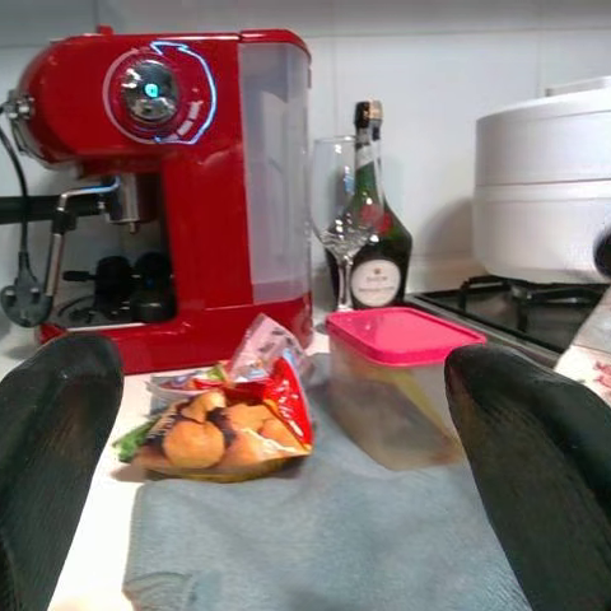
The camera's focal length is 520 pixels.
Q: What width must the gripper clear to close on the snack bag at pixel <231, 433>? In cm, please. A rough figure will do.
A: Approximately 5 centimeters.
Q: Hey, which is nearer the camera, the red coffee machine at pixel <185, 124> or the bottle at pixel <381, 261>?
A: The red coffee machine.
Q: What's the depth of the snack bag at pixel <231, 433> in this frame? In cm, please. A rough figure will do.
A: Approximately 25 centimeters.
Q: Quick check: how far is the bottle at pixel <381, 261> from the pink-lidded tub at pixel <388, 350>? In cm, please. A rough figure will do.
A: Approximately 33 centimeters.
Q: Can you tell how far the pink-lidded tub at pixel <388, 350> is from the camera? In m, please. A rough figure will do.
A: Approximately 0.26 meters.
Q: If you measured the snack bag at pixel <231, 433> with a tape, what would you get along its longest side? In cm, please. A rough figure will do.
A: Approximately 9 centimeters.
